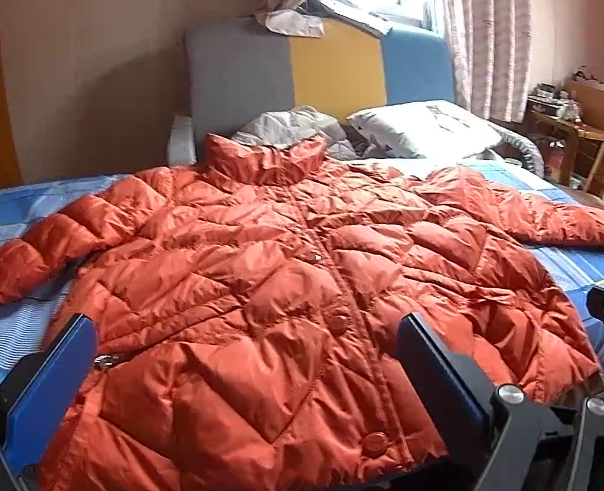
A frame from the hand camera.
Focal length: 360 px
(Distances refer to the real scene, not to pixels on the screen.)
point column 25, row 240 to point column 505, row 150 straight line:
1.48 m
point column 430, row 24 depth from viewpoint:
1.43 m
point column 86, row 407 depth estimate:
0.20 m
point column 505, row 150 vs point column 25, row 240 farther:
Point column 505, row 150
point column 20, row 184 camera depth:
1.38 m
distance point column 86, row 407 to point column 22, row 160:
1.77 m
camera depth of point column 22, row 160:
1.37 m
range to point column 306, row 25:
1.18 m
